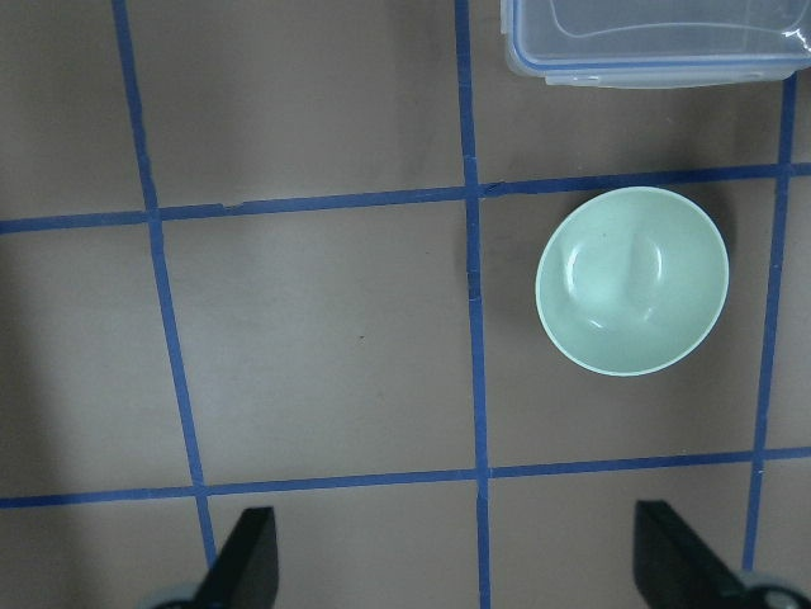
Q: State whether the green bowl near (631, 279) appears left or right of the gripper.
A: right
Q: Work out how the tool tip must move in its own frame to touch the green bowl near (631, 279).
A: 162 mm right / 43 mm up / 309 mm forward
